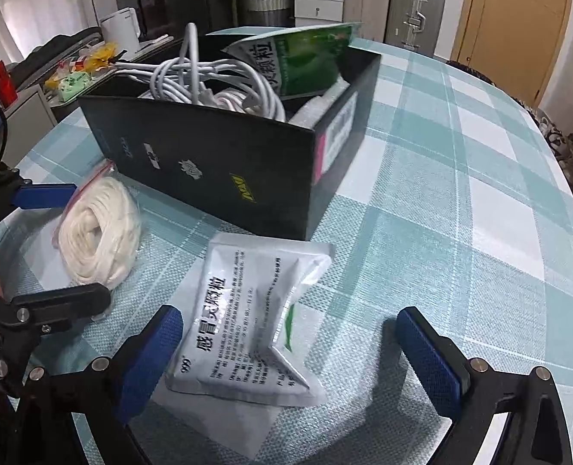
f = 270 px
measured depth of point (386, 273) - 130 mm
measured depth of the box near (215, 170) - 115 mm
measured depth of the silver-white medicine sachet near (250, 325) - 110 mm
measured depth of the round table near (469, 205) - 158 mm
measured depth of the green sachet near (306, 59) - 118 mm
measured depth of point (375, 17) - 1212 mm
